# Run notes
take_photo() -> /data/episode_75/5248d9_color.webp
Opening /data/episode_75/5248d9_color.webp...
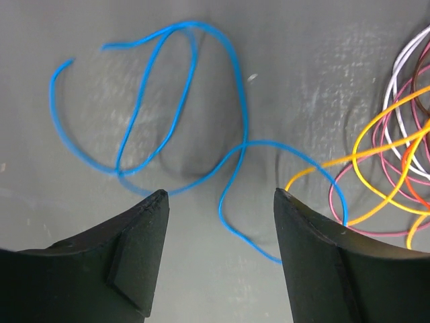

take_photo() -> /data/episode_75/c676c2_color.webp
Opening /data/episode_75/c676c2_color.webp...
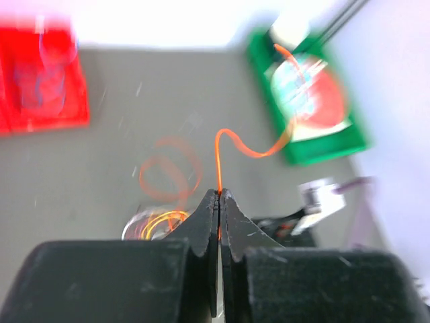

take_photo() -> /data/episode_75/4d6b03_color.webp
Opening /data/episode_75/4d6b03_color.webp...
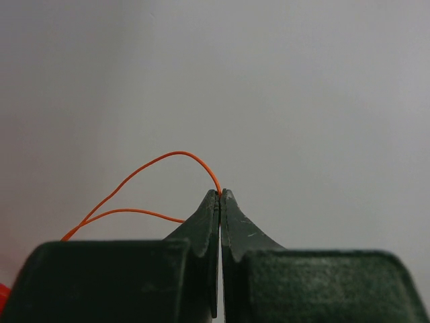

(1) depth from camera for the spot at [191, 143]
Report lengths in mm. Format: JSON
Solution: {"estimate_mm": 322}
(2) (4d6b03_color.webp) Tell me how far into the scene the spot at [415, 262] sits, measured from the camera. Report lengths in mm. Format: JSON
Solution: {"estimate_mm": 366}
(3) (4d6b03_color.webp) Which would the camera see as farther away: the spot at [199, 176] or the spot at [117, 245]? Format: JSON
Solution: {"estimate": "spot at [199, 176]"}
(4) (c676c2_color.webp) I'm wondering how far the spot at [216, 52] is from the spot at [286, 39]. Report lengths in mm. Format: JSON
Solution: {"estimate_mm": 179}
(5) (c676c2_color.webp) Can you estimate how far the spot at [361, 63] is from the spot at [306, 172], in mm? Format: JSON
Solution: {"estimate_mm": 356}
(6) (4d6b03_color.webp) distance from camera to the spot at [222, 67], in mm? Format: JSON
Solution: {"estimate_mm": 297}
